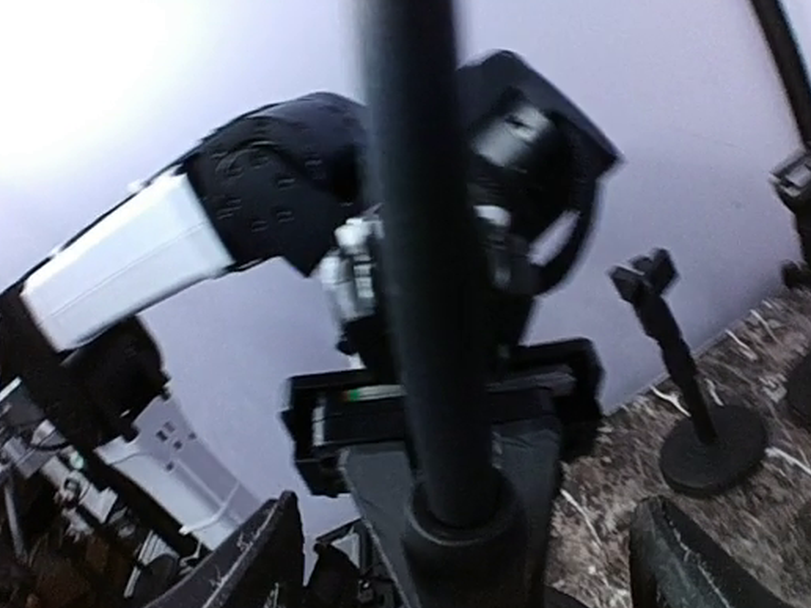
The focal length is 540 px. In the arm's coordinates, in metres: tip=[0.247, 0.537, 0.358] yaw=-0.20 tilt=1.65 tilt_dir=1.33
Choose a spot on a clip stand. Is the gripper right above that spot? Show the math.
Clip stand: at (715, 446)
Where the gripper would land: (509, 578)
Error right in the picture ≈ 0.092 m
Error up in the picture ≈ 0.291 m
Picture right, in the arm's axes = (cos(yaw), sin(yaw)) = (cos(-0.20), sin(-0.20)) = (0.980, -0.199)
Picture up, in the arm's axes = (-sin(yaw), cos(yaw)) = (0.199, 0.980)
Move = error right × picture right + error up × picture up = 0.092 × (0.980, -0.199) + 0.291 × (0.199, 0.980) = (0.148, 0.267) m
Goal = tip + move = (0.247, 0.537) + (0.148, 0.267) = (0.395, 0.804) m
Distance to move = √(0.148² + 0.267²) = 0.305 m
Lined up (within 0.02 m)? 0.305 ≥ 0.02, so no
